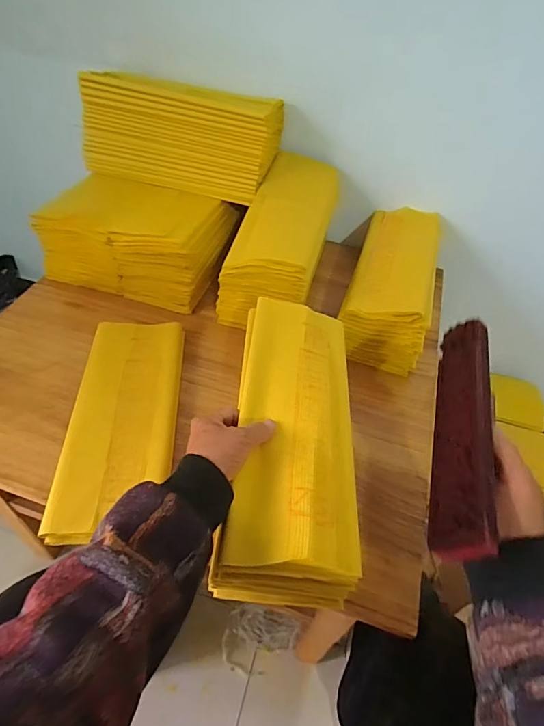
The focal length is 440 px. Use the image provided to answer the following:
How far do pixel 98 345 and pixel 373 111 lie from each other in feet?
3.672

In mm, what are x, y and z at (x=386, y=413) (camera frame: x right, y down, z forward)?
(162, 72, 619)

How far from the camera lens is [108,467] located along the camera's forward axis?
501 mm

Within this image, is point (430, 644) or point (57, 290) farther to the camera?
point (57, 290)

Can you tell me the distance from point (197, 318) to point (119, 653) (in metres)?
0.523

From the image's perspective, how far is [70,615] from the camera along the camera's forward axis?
263 mm

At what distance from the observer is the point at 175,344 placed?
2.080ft

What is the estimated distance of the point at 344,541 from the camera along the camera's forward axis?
15.01 inches

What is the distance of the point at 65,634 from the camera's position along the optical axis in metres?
0.255

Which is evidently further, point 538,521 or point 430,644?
point 430,644

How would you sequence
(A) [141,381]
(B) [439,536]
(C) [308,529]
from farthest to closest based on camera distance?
1. (A) [141,381]
2. (C) [308,529]
3. (B) [439,536]

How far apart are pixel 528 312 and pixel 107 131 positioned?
1.160 meters

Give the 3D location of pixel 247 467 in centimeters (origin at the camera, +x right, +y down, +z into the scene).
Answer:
(-2.5, 10.3, 43.0)

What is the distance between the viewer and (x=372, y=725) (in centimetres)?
41.4

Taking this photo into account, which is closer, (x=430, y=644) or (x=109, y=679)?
(x=109, y=679)

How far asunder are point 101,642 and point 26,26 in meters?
1.427

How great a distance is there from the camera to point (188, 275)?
65.7 cm

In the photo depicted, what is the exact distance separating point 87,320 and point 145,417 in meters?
0.238

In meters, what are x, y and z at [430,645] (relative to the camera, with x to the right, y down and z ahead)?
(0.152, 0.272, 0.421)

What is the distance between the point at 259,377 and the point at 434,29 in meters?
1.153

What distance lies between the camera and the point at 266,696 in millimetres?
754

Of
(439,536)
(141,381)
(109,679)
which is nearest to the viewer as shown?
(109,679)

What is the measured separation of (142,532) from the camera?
0.311 m
